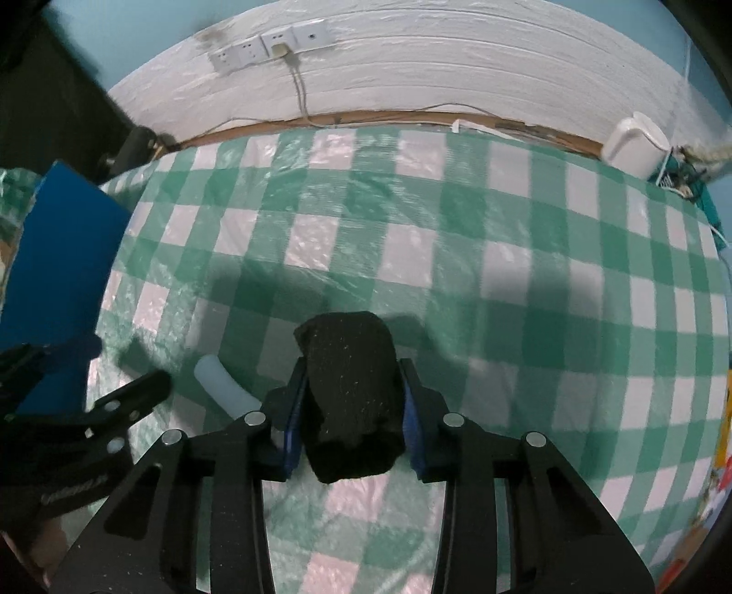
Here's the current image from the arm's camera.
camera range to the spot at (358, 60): 50cm
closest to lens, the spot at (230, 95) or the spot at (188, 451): The spot at (188, 451)
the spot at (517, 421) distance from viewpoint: 13cm
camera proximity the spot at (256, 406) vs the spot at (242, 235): The spot at (256, 406)
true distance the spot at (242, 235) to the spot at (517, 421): 21cm
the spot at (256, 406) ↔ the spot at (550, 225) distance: 21cm
